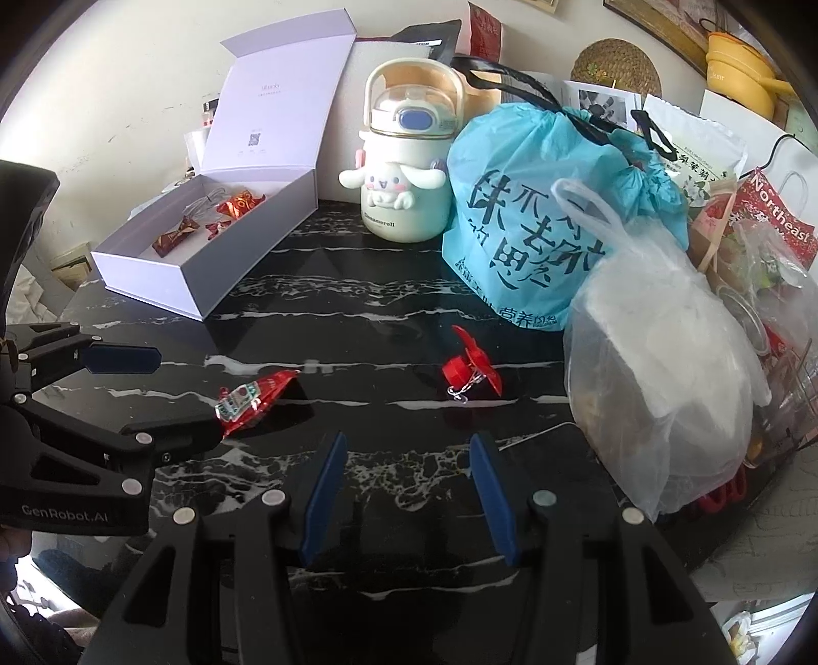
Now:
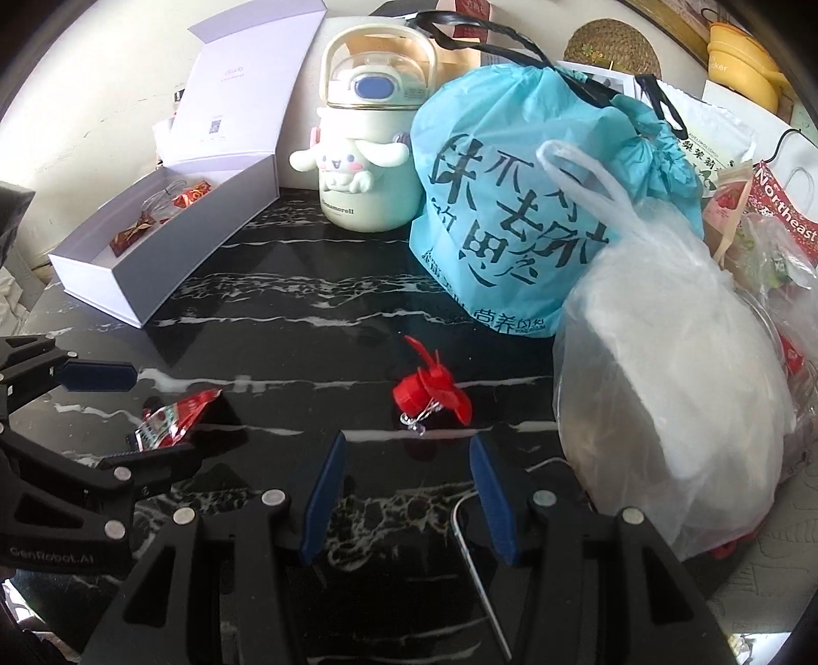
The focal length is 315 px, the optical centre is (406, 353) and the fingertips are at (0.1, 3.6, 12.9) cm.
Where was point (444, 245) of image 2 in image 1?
[476, 256]
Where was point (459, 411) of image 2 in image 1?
[495, 384]
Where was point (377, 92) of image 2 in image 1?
[418, 124]
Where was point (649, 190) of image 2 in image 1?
[639, 210]
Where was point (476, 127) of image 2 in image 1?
[505, 165]
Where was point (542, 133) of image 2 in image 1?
[555, 171]
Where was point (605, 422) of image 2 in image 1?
[603, 387]
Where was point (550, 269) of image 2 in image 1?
[560, 275]
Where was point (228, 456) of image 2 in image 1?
[303, 424]
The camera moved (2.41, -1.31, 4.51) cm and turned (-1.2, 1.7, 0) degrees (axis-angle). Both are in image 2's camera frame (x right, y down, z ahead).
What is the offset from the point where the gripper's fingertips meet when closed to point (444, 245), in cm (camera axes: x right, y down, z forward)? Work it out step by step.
Match in image 1: (476, 256)
Lens distortion: too large to triangulate
Depth by eye: about 18.4 cm
Right of the camera: about 2.3 cm
Down from the camera: about -6.7 cm
Offset = (right, down, depth) - fingertips = (2.3, -6.7, 18.4) - (0.1, 3.6, 12.9) = (2.2, -10.3, 5.5) cm
Is that point where the fingertips would close? no
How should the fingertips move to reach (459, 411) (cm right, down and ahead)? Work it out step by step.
Match in image 1: (495, 384)
Lens distortion: small
Without the rotation = (495, 384) rotated by (1.2, -1.7, 0) degrees = (485, 377)
Parallax in y = 377 - 411 = -34 px
Pixels from centre = 377 - 353 = 24 px
Depth = (focal length * move down - pixels from centre * move ahead) / parallax = (315 * (-1.31) - 24 * 4.51) / (-34) = (-412.65 - 108.24) / (-34) = -520.89 / (-34) = 15.3 cm
Right of the camera = (x - centre x) * depth / focal length = (459 - 406) * 15.3 / 315 = 2.6 cm
Down from the camera = (y - centre y) * depth / focal length = (411 - 353) * 15.3 / 315 = 2.8 cm
Offset = (right, down, depth) - fingertips = (2.6, 2.8, 15.3) - (0.1, 3.6, 12.9) = (2.5, -0.8, 2.4) cm
Is that point where the fingertips would close? no
